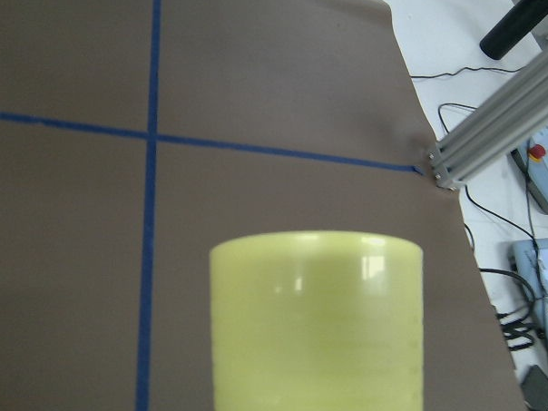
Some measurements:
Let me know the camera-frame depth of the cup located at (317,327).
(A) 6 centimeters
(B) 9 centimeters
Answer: B
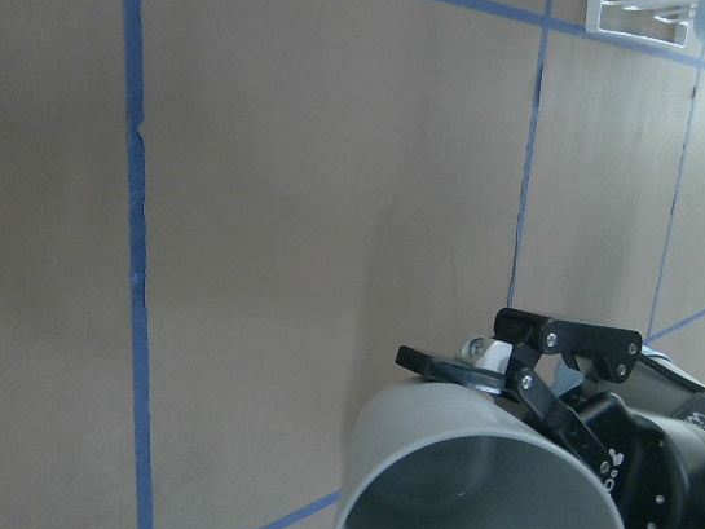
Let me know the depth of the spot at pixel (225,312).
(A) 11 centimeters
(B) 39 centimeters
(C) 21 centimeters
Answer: B
